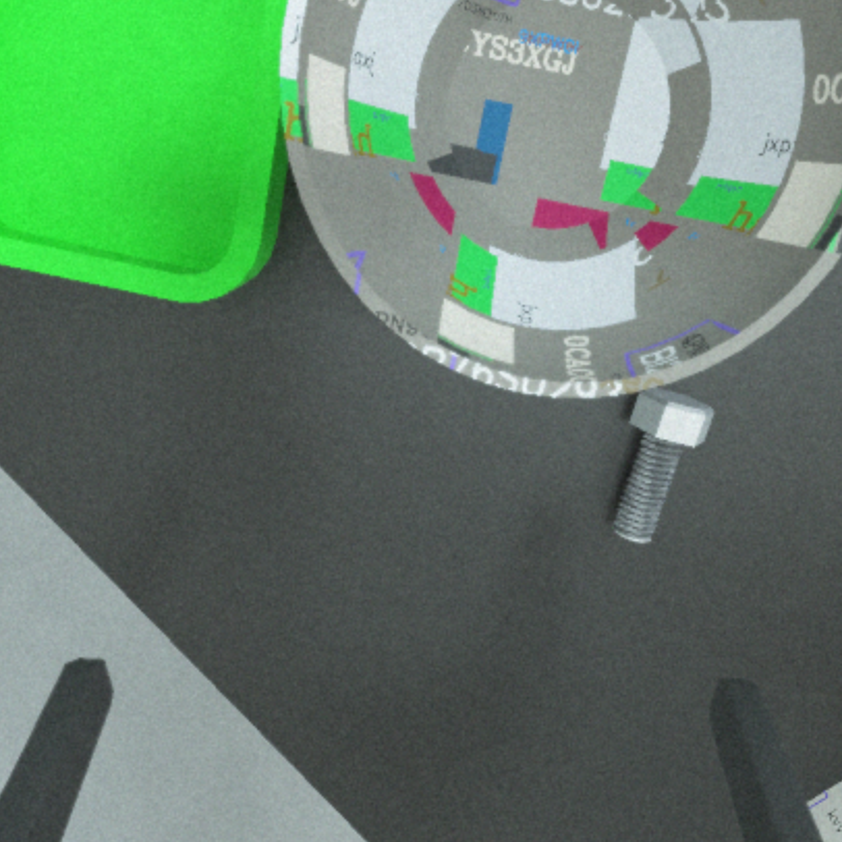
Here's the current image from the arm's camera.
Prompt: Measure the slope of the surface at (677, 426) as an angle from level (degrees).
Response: 0

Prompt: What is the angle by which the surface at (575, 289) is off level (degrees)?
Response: 56

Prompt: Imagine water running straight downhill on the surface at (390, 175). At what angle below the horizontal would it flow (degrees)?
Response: 57

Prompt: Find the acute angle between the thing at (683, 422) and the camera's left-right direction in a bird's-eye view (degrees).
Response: 76

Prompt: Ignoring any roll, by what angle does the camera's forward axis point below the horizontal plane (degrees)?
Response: 74

